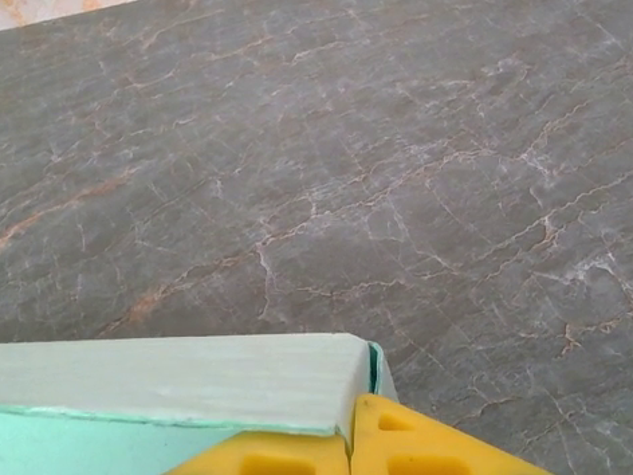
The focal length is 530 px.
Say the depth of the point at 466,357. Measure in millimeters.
208 mm.
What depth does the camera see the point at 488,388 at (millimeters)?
198 mm.
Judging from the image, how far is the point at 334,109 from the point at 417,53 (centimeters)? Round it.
7 cm.
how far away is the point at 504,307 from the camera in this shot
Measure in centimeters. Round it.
22 cm.
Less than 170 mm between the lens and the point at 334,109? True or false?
False.
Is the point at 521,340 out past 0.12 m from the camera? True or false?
True.
